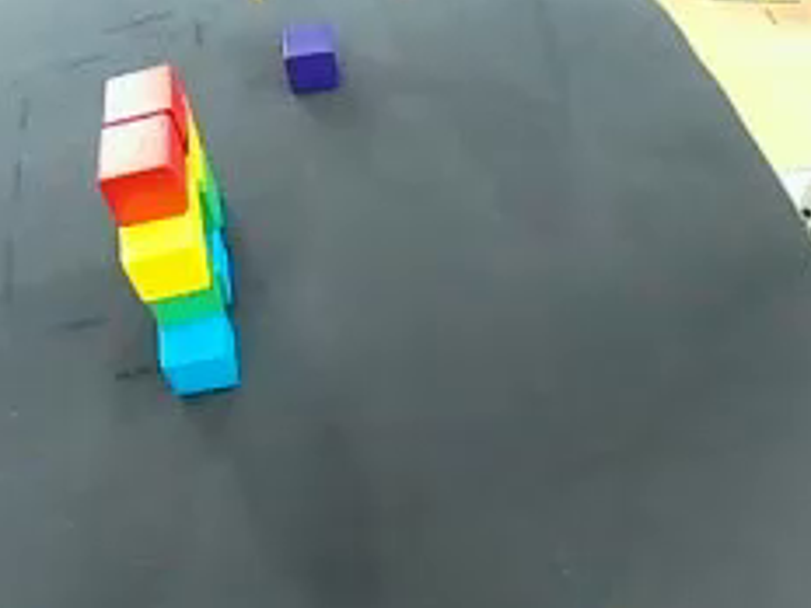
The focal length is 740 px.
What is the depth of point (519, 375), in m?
0.335
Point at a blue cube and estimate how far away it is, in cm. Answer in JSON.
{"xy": [204, 344], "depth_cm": 33.0}
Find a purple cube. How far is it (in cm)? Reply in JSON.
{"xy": [312, 61], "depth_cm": 41.9}
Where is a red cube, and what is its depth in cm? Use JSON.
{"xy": [141, 152], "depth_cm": 27.0}
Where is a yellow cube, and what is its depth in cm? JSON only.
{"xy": [166, 253], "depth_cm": 28.3}
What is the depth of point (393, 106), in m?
0.425
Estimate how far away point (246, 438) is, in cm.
33.9
